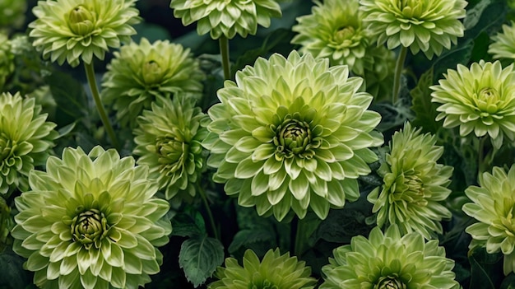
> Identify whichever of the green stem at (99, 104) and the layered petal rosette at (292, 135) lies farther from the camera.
the green stem
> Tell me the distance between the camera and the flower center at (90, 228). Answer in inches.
28.5 inches
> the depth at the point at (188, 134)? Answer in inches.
31.4 inches
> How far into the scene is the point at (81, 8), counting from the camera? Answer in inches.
31.9 inches
